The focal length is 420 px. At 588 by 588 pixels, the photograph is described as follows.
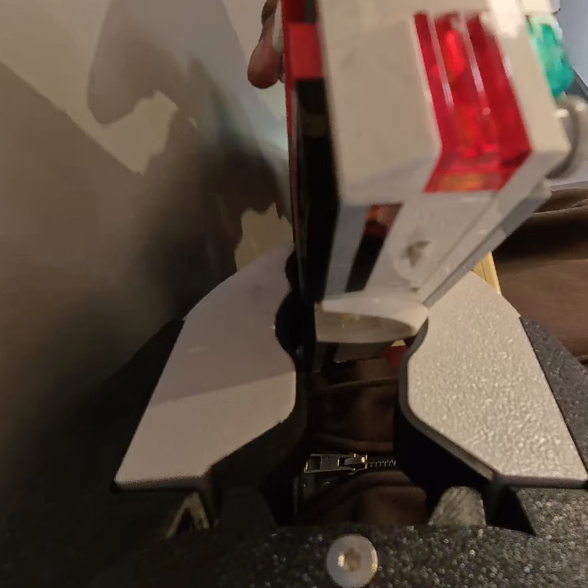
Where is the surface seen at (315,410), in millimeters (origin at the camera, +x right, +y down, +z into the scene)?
(16, 68, 252)

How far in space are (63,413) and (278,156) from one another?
23.9 centimetres

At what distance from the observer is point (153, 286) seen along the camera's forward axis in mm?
128

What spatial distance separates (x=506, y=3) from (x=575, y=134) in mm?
14

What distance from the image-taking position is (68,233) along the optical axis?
0.326ft

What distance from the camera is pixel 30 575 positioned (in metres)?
0.059

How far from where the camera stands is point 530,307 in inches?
10.07

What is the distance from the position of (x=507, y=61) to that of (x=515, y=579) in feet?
0.182

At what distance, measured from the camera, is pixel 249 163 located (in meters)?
0.230

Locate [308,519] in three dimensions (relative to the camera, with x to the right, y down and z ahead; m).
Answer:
(0.011, 0.121, 0.235)

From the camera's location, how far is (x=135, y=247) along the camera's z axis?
122mm

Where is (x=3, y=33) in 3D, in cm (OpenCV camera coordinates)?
(-5.5, -5.1, 8.9)

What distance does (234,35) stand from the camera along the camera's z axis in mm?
233

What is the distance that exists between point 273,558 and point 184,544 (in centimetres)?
1.1

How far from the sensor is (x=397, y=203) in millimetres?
42

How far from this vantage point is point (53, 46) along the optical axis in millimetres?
101
